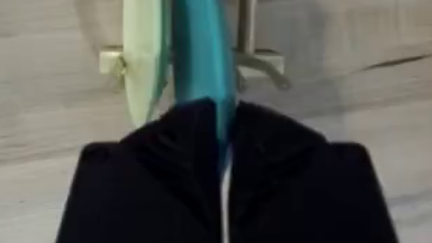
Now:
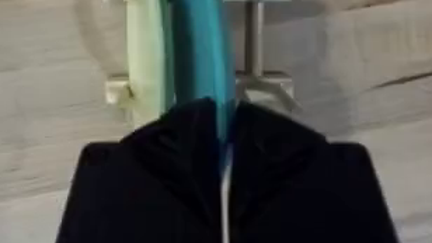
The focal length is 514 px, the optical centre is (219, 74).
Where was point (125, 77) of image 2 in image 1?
[119, 48]
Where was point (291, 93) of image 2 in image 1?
[281, 70]
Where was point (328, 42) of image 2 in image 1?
[320, 23]
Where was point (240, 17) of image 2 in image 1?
out of view
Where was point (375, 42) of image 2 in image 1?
[365, 25]
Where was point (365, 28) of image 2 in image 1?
[356, 10]
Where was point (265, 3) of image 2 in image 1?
out of view
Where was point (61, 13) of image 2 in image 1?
out of view
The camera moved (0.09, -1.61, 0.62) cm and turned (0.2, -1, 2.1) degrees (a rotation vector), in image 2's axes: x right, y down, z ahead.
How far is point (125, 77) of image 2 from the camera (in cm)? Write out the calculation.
Match in image 1: (119, 48)
Lens distortion: small
Without the rotation = (119, 48) rotated by (-0.2, 1, -2.1) degrees = (127, 53)
Disparity in y = 53 - 77 = -24 px
Pixels from centre = 53 - 74 = -21 px
Depth = (focal length × move down - pixels from centre × move ahead) / disparity = (514 × (-1.61) - (-21) × 0.62) / (-24) = (-827.54 - (-13.02)) / (-24) = -814.52 / (-24) = 33.9 cm
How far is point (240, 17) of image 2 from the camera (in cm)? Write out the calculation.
Match in image 1: out of view, so can't triangulate
Estimated depth ≈ 35.0 cm
